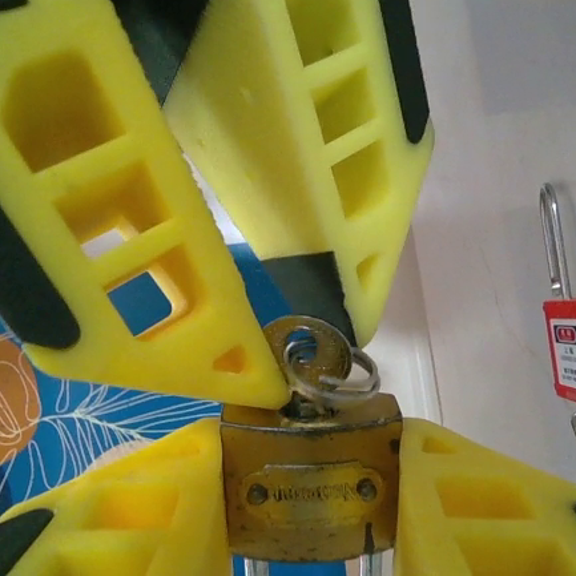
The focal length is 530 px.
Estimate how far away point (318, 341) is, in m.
0.087
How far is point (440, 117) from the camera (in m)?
0.441
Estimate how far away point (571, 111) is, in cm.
23.9
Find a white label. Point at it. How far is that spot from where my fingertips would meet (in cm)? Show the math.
Where the fingertips would meet: at (312, 450), depth ~ 9.4 cm
White label: at (567, 335), depth ~ 22.8 cm
Ahead = object depth - fingertip depth = 22.8 - 9.4 = 13.4 cm
Right of the fingertips ~ 11.4 cm
Down from the fingertips ~ 0.0 cm
Distance = sqrt(ahead**2 + right**2 + down**2) = sqrt(13.4**2 + 11.4**2 + 0.0**2) = 17.6 cm
